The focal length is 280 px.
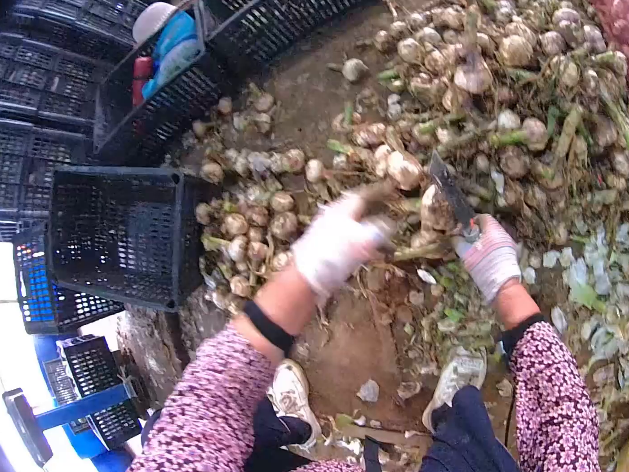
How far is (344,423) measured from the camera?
57.9 cm

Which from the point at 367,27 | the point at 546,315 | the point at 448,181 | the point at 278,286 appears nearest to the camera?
the point at 278,286

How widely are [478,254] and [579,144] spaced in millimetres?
244

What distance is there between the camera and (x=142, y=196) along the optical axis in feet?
2.246

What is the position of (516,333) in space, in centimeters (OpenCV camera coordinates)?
(26.6, 13.6, 28.5)

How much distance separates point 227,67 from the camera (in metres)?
0.618

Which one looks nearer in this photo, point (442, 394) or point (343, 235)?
point (343, 235)

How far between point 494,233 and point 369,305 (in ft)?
0.998

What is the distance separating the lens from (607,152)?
0.287m

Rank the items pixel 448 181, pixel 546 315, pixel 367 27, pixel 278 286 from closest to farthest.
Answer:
pixel 278 286 → pixel 448 181 → pixel 546 315 → pixel 367 27

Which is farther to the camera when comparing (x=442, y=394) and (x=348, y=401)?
(x=348, y=401)

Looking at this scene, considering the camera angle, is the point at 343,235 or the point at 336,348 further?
the point at 336,348

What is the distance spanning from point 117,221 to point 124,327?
0.453 meters

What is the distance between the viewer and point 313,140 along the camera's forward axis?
24.23 inches

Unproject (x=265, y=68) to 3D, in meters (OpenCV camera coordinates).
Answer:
(-0.156, -0.458, 0.664)

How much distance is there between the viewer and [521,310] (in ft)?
0.920

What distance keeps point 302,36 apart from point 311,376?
34.84 inches

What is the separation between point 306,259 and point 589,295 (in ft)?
1.852

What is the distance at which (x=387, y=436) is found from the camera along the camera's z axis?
51.9 cm

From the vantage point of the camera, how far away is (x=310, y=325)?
62.5 cm

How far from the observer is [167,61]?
55.4 cm

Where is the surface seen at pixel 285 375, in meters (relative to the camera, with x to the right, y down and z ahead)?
(-0.082, 0.336, 0.616)

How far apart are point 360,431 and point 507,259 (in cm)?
54.6
